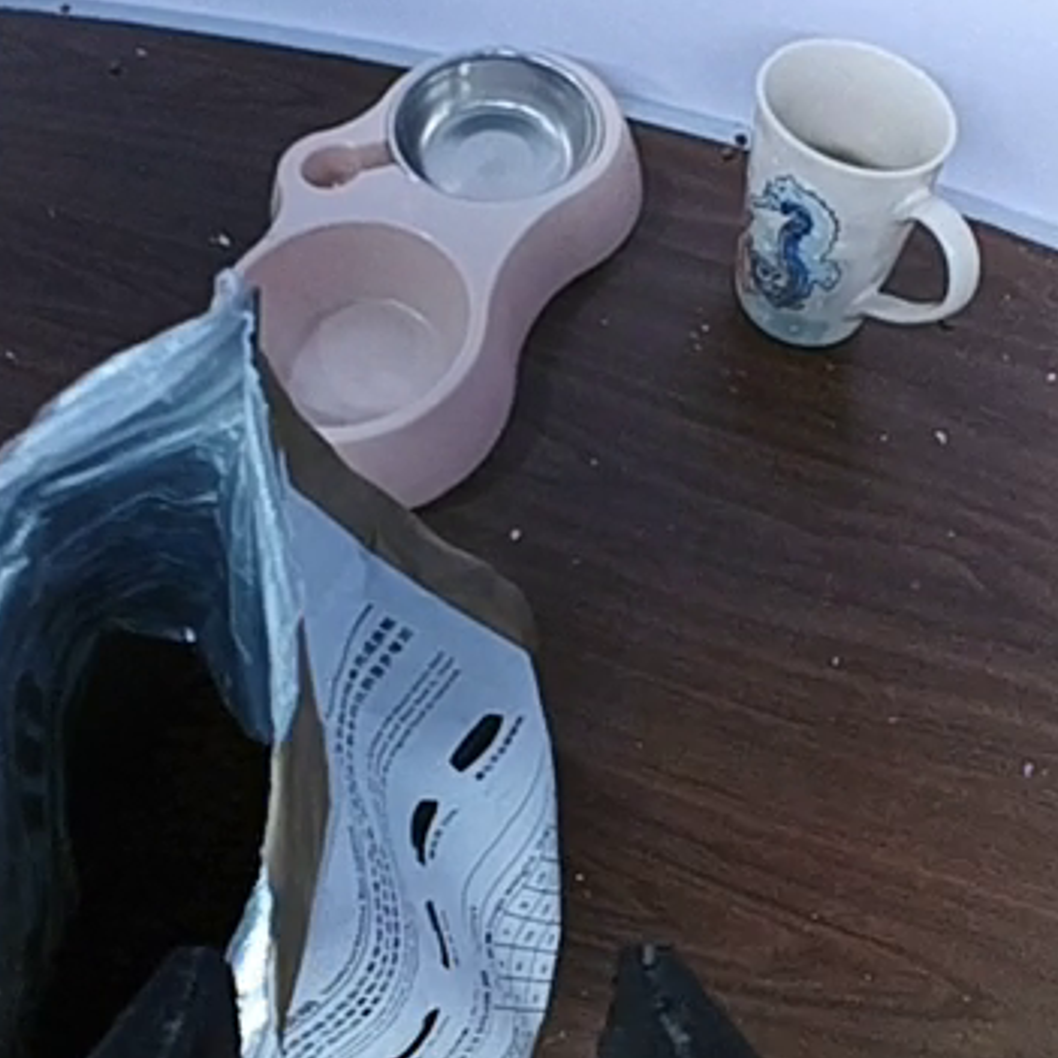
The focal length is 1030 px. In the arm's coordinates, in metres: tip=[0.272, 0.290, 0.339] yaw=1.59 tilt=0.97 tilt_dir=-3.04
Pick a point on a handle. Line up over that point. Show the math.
Handle: at (926, 209)
Spot straight below the gripper: (512, 1007)
Error right in the picture ≈ 0.199 m
Error up in the picture ≈ 0.287 m
Picture right, in the arm's axes = (cos(yaw), sin(yaw)) = (cos(1.59), sin(1.59)) = (-0.019, 1.000)
Picture up, in the arm's axes = (-sin(yaw), cos(yaw)) = (-1.000, -0.019)
Move = error right · picture right + error up · picture up = 0.199 · (-0.019, 1.000) + 0.287 · (-1.000, -0.019) = (-0.291, 0.194) m
Target = tip + move = (0.272, 0.290) + (-0.291, 0.194) = (-0.019, 0.484) m
Distance to move = √((-0.291)² + 0.194²) = 0.350 m
Lined up before the move (within 0.02 m)? 0.350 ≥ 0.02, so no
